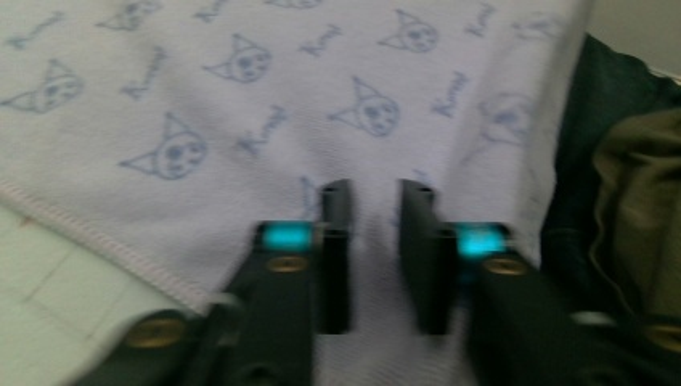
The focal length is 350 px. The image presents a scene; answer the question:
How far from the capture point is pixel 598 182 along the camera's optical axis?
23.2 centimetres

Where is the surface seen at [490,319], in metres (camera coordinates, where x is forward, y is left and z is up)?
(0.063, -0.027, -0.023)

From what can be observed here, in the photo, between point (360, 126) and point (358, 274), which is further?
point (360, 126)

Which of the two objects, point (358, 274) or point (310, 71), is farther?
point (310, 71)

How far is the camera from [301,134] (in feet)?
0.42

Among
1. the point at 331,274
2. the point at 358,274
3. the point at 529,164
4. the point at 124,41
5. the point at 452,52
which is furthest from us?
the point at 452,52

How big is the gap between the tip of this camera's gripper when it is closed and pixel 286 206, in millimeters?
27

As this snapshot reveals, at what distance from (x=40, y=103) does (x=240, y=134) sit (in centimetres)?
7.0

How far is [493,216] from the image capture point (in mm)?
108

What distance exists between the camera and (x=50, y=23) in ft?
0.49

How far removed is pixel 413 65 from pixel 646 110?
0.21 meters

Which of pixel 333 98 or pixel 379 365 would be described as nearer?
pixel 379 365

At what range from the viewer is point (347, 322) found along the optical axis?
83 millimetres

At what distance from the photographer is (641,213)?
0.20 meters

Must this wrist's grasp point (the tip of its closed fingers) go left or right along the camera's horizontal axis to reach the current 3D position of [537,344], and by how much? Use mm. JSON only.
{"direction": "right", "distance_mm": 20}

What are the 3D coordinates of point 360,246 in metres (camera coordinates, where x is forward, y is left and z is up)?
(0.107, -0.006, -0.016)

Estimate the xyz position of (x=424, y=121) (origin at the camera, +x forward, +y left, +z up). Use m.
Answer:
(0.142, -0.034, 0.029)

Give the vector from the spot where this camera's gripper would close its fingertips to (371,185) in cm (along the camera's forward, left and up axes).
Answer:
(0.6, -0.1, 1.0)

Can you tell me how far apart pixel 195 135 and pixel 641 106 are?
1.012 feet

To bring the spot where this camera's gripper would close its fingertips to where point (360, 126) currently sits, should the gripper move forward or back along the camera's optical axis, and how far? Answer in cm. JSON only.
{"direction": "forward", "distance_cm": 2.2}

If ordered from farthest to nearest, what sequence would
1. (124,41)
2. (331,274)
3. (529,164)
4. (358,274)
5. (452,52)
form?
(452,52)
(124,41)
(529,164)
(358,274)
(331,274)

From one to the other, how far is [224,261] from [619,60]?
338 millimetres

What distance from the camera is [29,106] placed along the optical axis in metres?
0.12

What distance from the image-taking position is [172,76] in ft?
0.45

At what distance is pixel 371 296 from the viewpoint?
0.10 meters

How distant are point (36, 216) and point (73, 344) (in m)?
0.05

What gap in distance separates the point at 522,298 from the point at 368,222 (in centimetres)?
5.5
